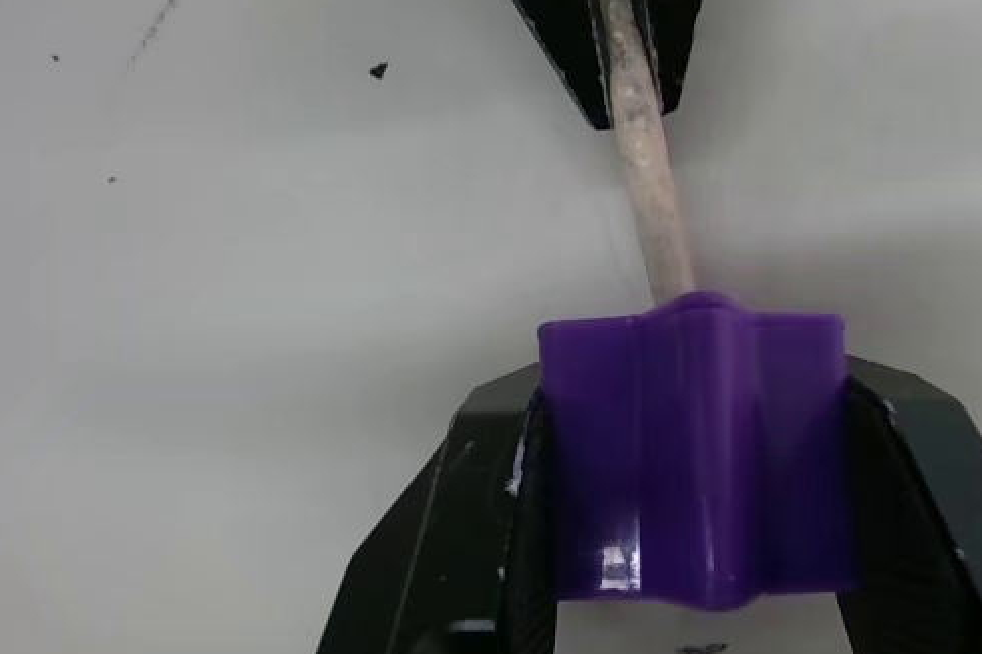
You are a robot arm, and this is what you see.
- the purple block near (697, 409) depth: 7.5 cm
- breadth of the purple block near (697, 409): 2.9 cm
